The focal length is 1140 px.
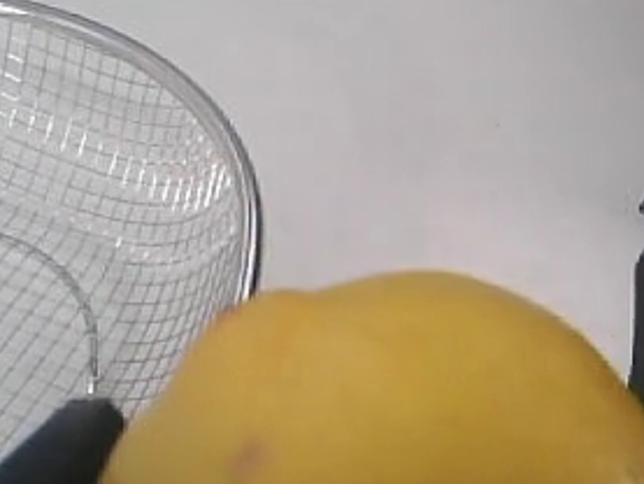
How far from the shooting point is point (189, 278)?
0.322m

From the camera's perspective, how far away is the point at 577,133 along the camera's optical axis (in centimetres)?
44.3

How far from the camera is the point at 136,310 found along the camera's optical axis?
34.1 cm

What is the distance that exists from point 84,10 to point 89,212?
0.149 metres

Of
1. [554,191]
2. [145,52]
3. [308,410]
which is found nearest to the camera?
[308,410]

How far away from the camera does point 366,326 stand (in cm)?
9.7

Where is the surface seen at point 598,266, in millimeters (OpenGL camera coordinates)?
(96, -8, -393)

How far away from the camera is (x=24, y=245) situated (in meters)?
0.361

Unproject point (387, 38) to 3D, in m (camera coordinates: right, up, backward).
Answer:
(0.027, 0.085, -0.475)

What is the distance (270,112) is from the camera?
0.436 metres

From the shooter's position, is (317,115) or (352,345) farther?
(317,115)

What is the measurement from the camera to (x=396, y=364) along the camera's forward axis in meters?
0.093

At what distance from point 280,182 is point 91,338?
9.8cm

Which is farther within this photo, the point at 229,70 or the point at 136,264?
the point at 229,70

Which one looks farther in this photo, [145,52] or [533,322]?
[145,52]

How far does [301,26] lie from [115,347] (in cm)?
18.9

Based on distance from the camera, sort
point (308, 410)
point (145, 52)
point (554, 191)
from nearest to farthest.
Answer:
point (308, 410)
point (145, 52)
point (554, 191)

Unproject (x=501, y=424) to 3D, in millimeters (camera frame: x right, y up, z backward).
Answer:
(14, -14, -91)

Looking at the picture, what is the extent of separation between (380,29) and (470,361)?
1.304 feet

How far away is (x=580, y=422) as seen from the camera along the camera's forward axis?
0.093m

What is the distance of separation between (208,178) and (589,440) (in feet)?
0.789

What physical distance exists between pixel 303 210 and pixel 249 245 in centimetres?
10.4

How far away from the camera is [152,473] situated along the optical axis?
9.3cm
